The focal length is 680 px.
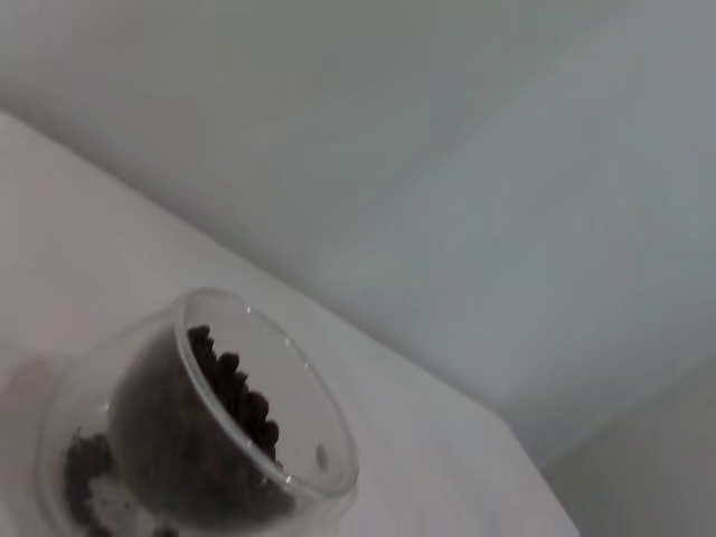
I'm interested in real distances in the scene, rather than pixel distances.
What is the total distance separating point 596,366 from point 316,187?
23.97 inches

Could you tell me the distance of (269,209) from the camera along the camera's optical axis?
0.533 metres

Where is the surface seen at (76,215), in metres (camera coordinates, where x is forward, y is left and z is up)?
(0.374, 0.149, 0.031)

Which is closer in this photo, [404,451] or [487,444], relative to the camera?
[404,451]

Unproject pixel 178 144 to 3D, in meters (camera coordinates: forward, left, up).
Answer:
(0.463, 0.116, 0.086)

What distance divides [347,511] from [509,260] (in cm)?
38.8

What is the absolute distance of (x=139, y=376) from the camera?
8.34 inches

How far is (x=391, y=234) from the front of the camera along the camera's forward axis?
2.001ft

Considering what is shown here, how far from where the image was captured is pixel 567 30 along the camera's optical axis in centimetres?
52.4

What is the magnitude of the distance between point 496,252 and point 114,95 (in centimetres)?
40.6

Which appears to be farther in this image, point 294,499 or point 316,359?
point 316,359

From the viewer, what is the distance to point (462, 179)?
596 millimetres

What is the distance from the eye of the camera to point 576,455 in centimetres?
113.3

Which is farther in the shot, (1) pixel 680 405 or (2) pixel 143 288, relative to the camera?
(1) pixel 680 405

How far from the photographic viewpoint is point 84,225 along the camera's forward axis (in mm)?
373

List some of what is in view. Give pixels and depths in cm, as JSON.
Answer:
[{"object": "beans", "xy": [241, 396], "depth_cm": 24.7}]

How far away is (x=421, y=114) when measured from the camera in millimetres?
527

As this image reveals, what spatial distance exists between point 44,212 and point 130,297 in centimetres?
6.0
